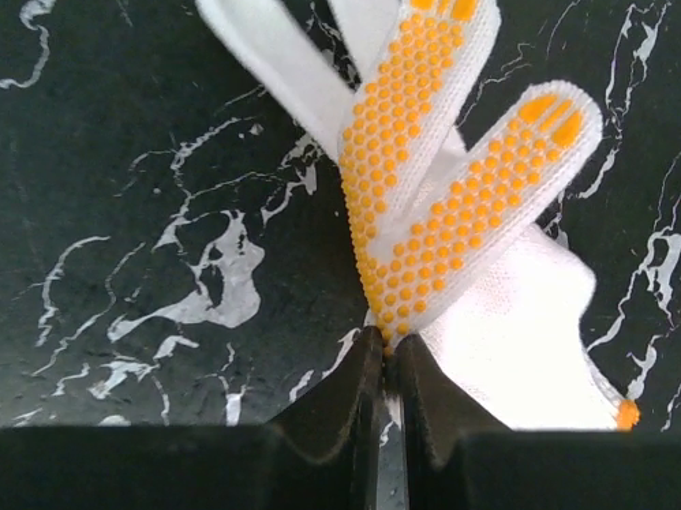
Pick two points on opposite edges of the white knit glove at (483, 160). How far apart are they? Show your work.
Actual size ~ 7.2 cm
Edge pixels: (353, 235), (590, 100)
Size in pixels = sqrt((590 - 353)**2 + (235 - 100)**2) = 273 px
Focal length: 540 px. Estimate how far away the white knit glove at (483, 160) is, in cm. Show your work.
Distance = focal length * actual size / size in pixels = 540 * 7.2 / 273 = 14.2 cm
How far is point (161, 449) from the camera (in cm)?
3.3
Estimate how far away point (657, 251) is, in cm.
23.8
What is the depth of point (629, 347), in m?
0.238
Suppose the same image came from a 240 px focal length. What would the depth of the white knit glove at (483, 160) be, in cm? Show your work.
Distance = focal length * actual size / size in pixels = 240 * 7.2 / 273 = 6.3 cm
